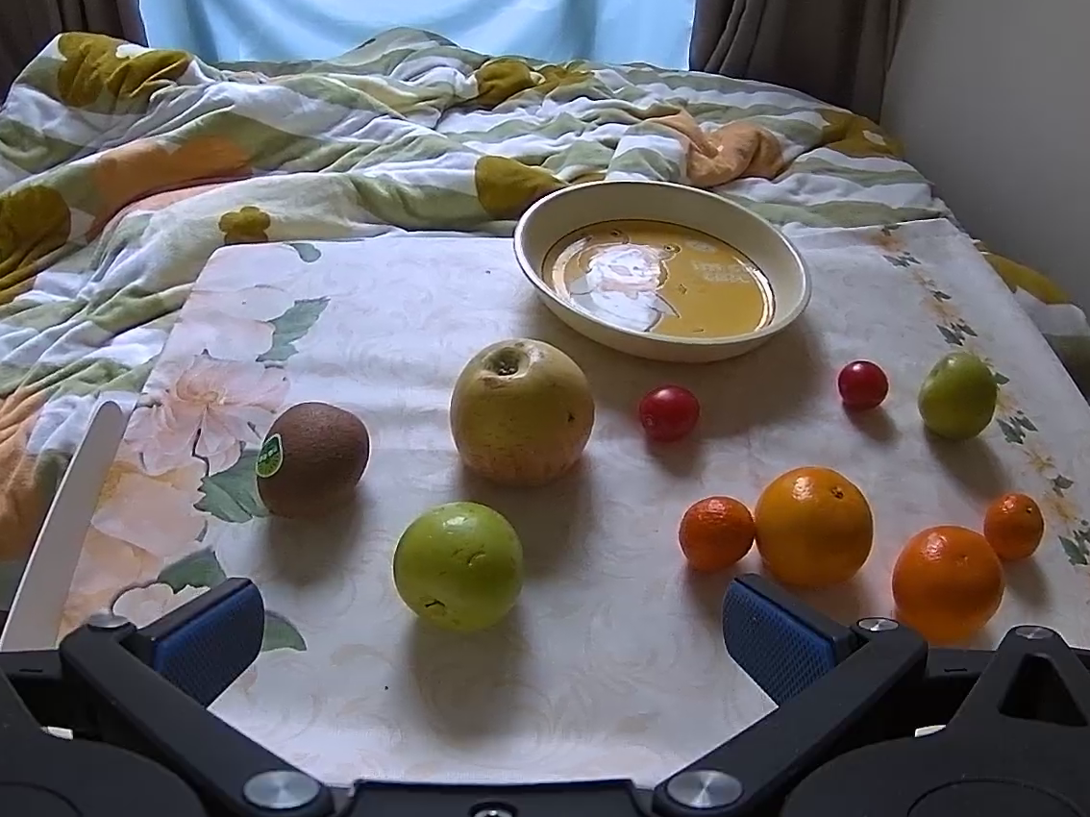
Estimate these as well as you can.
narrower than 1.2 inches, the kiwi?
No.
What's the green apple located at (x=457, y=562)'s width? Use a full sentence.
Width-wise, the green apple located at (x=457, y=562) comes in at 2.0 inches.
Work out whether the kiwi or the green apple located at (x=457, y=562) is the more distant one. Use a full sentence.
Comparing how far the kiwi and the green apple located at (x=457, y=562) are from the camera, the farther is the kiwi.
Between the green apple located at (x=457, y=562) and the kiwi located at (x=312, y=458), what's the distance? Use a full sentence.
Taking depth into account, the green apple located at (x=457, y=562) and the kiwi located at (x=312, y=458) are 3.6 inches apart.
